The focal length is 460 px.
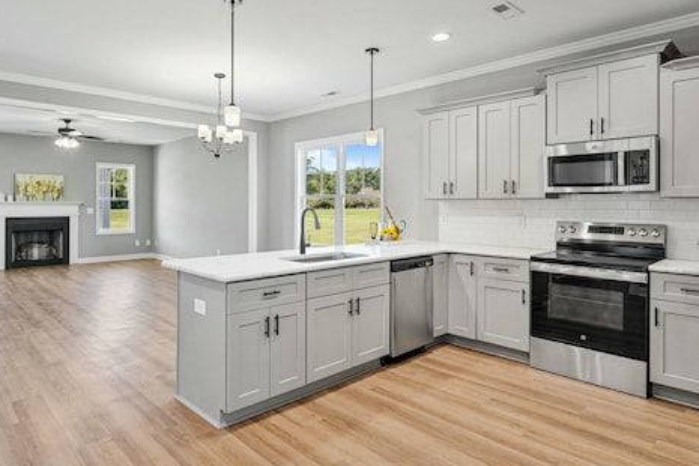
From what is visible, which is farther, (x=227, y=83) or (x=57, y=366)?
(x=227, y=83)

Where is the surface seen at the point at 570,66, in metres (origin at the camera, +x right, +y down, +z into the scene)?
(1.79, -1.37, 3.87)

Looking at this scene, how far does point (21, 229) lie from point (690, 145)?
1037 cm

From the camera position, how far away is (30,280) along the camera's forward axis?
24.4 ft

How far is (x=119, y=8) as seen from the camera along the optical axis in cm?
312

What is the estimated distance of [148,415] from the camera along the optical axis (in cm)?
288

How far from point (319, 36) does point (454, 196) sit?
203 cm

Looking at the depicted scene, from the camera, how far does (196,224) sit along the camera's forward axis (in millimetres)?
8950

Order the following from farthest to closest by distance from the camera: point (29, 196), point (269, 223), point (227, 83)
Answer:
point (29, 196)
point (269, 223)
point (227, 83)

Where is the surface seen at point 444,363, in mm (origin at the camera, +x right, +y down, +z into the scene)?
(778, 1083, 4082)

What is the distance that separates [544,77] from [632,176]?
1.21 meters

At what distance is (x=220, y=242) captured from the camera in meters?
8.28

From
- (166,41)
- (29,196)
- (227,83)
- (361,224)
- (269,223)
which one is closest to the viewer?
(166,41)

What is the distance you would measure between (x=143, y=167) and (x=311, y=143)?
5608 millimetres

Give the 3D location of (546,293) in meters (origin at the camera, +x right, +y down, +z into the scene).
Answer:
(1.54, 0.47, 3.87)

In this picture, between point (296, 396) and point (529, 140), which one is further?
point (529, 140)

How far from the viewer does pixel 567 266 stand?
3743mm

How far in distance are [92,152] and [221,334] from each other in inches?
342

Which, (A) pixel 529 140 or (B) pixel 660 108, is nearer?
(B) pixel 660 108

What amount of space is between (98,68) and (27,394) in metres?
3.24

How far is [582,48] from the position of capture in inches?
163

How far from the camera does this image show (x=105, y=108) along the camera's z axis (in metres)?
5.46

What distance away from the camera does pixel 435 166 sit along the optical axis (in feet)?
15.9
